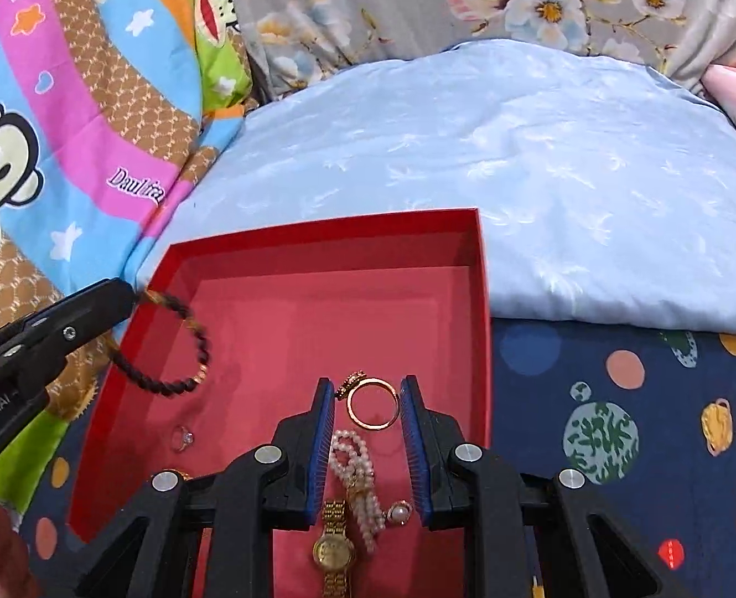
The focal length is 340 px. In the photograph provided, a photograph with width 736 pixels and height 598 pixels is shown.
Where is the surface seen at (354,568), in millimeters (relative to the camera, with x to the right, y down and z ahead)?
(-7, 134, 132)

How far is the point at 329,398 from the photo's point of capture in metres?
0.11

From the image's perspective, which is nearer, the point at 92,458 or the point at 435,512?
the point at 435,512

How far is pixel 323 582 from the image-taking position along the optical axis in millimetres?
130

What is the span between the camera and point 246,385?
212mm

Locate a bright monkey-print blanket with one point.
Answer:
(34, 127)

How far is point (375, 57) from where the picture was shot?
0.79 meters

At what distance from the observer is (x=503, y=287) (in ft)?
0.69

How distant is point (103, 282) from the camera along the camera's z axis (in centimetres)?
11.5

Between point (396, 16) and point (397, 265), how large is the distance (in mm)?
841

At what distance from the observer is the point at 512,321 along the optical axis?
0.22 meters

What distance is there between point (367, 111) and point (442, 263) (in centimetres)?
44.2

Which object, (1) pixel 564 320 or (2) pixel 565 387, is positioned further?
(1) pixel 564 320

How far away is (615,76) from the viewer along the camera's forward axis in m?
0.51

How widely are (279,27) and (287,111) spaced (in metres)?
0.38

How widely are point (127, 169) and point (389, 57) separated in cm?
73.6

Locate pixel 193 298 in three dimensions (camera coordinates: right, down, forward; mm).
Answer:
(-153, -1, 274)

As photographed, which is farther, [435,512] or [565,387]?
[565,387]
